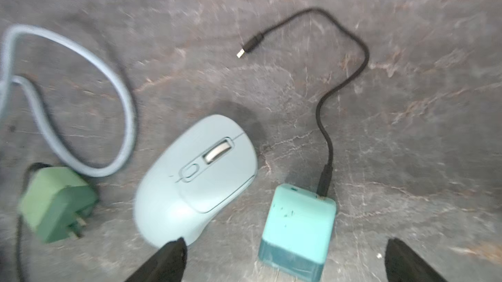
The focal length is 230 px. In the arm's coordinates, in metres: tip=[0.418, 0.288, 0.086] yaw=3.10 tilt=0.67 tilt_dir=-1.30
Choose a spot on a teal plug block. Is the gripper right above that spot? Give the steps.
Teal plug block: pixel (298, 228)
Going straight down, the gripper lands at: (305, 221)
Offset right in the image: about -0.004 m
Offset up in the image: about -0.003 m
Image right, in the arm's axes = (cos(yaw), sin(yaw)) = (cos(3.10), sin(3.10)) = (-0.999, 0.042)
Image up, in the arm's axes = (-sin(yaw), cos(yaw)) = (-0.042, -0.999)
Move = offset right * image right + offset up * image up = -0.004 * (-0.999, 0.042) + (-0.003) * (-0.042, -0.999) = (0.004, 0.003) m
New position = tip + move = (0.418, 0.288) + (0.004, 0.003) = (0.422, 0.291) m
Distance to move = sqrt(0.004^2 + 0.003^2) = 0.005 m
Lined up (within 0.02 m)? 0.005 < 0.02, so yes
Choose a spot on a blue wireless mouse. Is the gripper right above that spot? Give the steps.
Blue wireless mouse: pixel (194, 178)
Going straight down, the gripper lands at: (305, 221)
Offset right in the image: about -0.072 m
Offset up in the image: about 0.023 m
Image right, in the arm's axes = (cos(yaw), sin(yaw)) = (cos(3.10), sin(3.10)) = (-0.999, 0.042)
Image up, in the arm's axes = (-sin(yaw), cos(yaw)) = (-0.042, -0.999)
Move = offset right * image right + offset up * image up = -0.072 * (-0.999, 0.042) + 0.023 * (-0.042, -0.999) = (0.071, -0.026) m
New position = tip + move = (0.418, 0.288) + (0.071, -0.026) = (0.489, 0.262) m
Distance to move = sqrt(0.071^2 + (-0.026)^2) = 0.076 m
Lined up (within 0.02 m)? 0.076 >= 0.02, so no
